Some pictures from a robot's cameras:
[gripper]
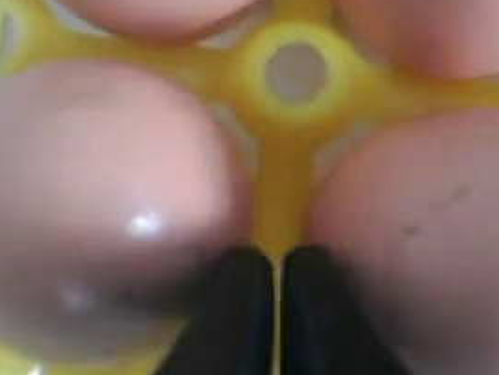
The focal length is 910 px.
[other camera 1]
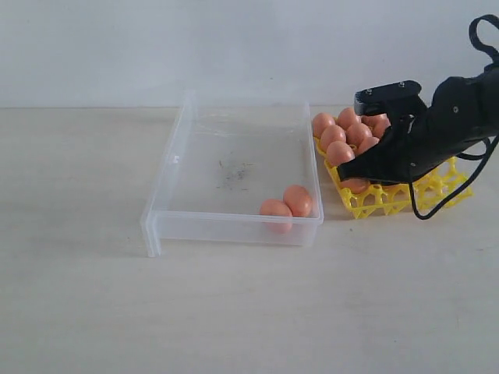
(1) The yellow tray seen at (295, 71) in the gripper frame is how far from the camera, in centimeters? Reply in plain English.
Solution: That's 12.9 cm.
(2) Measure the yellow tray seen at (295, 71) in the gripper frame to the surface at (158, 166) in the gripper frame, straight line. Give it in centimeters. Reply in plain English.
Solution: I get 2.7 cm.
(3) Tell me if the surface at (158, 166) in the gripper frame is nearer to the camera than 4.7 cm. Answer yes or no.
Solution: No.
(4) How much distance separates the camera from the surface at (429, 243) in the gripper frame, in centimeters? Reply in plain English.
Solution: Somewhere near 10.7 cm.
